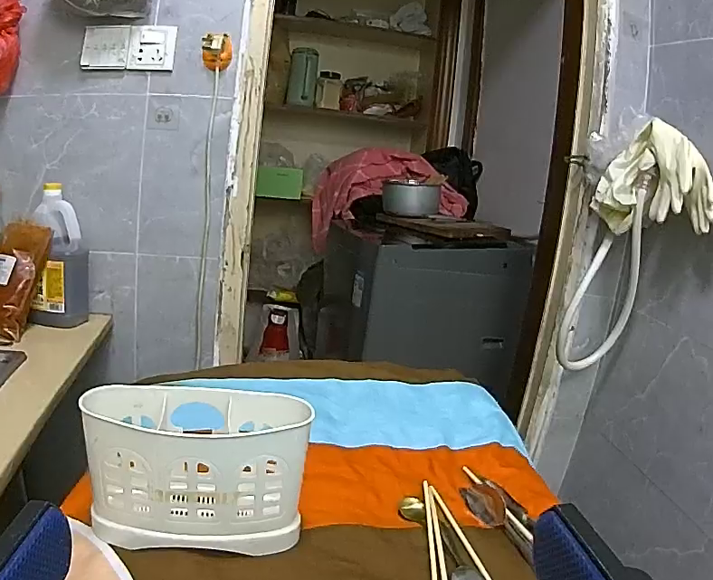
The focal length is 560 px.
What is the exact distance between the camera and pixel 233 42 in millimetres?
917

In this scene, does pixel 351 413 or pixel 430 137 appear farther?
pixel 430 137

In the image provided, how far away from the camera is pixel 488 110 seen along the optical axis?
78.47 inches

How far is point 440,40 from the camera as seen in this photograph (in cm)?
217.8

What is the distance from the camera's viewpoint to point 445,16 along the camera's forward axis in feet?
7.03

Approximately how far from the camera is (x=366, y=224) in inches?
71.33

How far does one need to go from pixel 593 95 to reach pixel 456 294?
2.191 feet

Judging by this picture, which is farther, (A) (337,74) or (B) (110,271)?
(A) (337,74)

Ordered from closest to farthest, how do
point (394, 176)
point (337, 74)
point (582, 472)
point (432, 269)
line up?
point (582, 472), point (432, 269), point (394, 176), point (337, 74)

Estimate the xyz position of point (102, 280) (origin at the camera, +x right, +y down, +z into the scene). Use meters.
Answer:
(-0.471, -0.026, 0.967)

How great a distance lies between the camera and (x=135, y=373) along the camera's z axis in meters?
1.02

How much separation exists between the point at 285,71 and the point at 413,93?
22.01 inches

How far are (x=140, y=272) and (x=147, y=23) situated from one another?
469 mm

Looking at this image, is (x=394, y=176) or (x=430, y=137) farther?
(x=430, y=137)

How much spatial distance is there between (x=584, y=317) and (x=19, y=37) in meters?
1.27

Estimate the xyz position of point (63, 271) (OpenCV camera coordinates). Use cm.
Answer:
(-48.9, -4.0, 84.8)

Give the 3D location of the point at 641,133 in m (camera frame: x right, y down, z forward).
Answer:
(0.557, -0.315, 0.959)

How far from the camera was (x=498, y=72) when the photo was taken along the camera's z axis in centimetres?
191.5

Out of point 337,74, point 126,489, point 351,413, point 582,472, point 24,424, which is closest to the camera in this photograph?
point 126,489

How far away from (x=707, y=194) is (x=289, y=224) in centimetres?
174.8

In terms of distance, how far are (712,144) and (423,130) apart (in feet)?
5.05

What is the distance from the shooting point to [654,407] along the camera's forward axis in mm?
1000

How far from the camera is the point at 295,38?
2185mm
